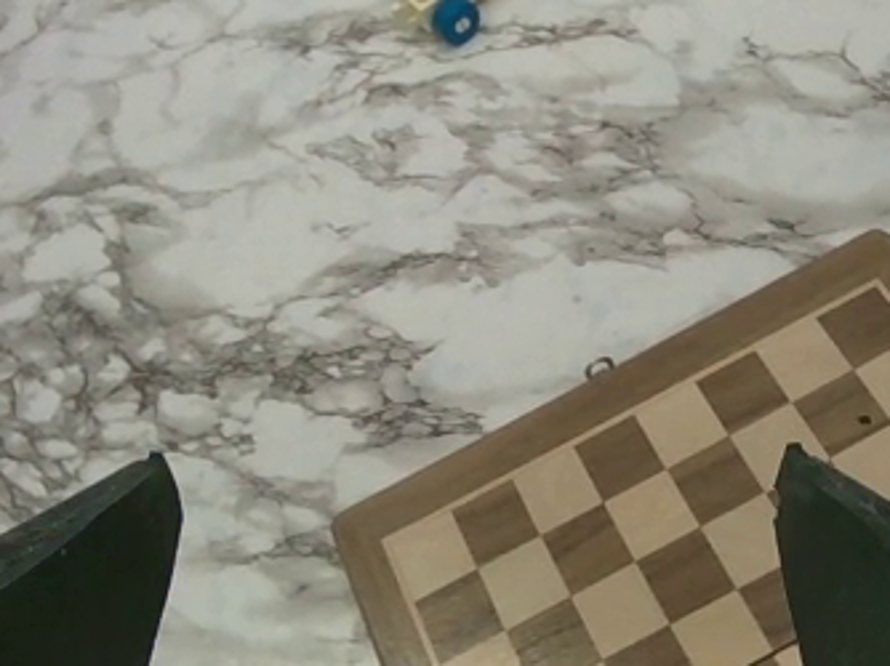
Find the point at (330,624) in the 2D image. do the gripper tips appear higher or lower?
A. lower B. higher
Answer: B. higher
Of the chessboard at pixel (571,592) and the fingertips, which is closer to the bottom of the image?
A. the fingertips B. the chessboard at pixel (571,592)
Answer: B. the chessboard at pixel (571,592)
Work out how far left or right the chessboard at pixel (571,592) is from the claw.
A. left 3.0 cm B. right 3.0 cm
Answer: B. right 3.0 cm
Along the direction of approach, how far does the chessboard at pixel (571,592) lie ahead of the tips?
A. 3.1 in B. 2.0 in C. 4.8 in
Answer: C. 4.8 in
